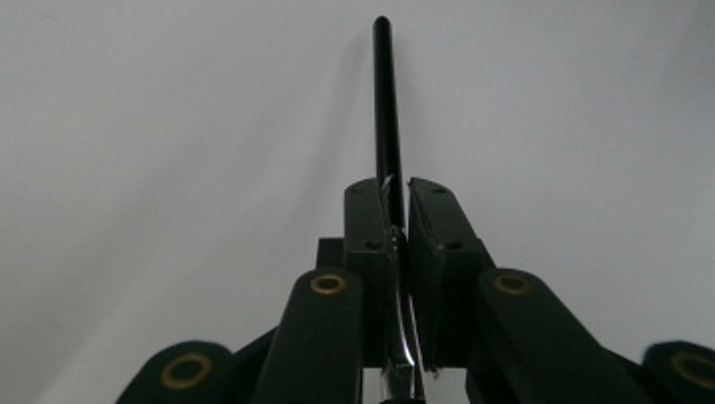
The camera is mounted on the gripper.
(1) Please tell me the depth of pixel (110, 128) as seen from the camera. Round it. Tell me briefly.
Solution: The distance from the camera to pixel (110, 128) is 7 inches.
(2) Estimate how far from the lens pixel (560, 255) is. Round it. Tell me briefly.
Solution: From where the picture was taken, pixel (560, 255) is about 6 inches away.
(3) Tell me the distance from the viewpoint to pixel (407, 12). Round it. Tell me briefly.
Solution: In camera coordinates, pixel (407, 12) has a depth of 7 inches.
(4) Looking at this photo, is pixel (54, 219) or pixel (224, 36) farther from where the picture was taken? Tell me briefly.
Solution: Of the two, pixel (54, 219) and pixel (224, 36), the farther is pixel (224, 36).
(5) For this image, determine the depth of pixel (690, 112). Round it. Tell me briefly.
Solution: Pixel (690, 112) sits 7 inches from the camera.
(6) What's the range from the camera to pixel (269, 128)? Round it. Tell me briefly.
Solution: Looking through the camera, pixel (269, 128) is about 7 inches away.
